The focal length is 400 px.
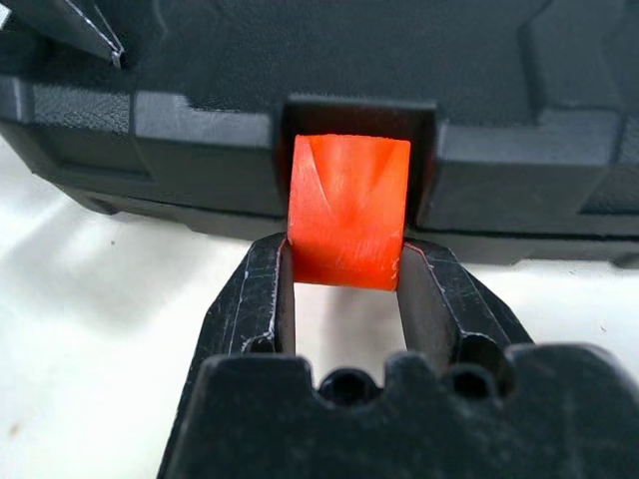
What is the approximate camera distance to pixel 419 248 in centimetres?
9.3

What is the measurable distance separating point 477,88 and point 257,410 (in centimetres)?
8.0

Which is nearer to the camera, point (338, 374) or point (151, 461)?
point (338, 374)

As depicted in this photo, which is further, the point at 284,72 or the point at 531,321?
the point at 531,321

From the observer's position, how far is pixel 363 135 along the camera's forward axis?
0.095 metres

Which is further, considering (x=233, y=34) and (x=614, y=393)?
(x=233, y=34)

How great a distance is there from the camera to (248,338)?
0.062m

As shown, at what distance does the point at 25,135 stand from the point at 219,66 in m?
0.057

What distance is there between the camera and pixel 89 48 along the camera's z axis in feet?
0.328

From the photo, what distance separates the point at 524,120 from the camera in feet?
0.272

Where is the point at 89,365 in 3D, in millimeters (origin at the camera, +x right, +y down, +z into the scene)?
(-71, 40, 121)

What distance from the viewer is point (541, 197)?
91mm

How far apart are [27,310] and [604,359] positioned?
0.157 m

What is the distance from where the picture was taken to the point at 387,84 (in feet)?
0.289

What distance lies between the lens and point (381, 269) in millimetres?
100

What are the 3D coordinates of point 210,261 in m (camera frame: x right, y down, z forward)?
(-0.037, 0.008, 0.135)

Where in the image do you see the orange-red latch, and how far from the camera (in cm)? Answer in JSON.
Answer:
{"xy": [349, 210], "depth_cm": 9.6}

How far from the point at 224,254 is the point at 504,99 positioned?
0.096 metres
